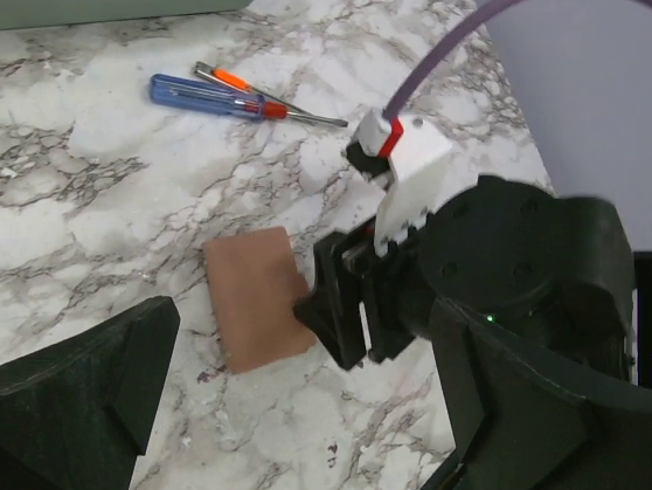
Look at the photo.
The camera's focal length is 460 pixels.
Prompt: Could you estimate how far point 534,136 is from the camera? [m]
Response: 0.711 m

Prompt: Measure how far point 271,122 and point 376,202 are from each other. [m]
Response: 0.137 m

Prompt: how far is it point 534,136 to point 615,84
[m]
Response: 0.126 m

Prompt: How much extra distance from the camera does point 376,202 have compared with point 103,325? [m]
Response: 0.370 m

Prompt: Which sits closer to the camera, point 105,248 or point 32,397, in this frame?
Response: point 32,397

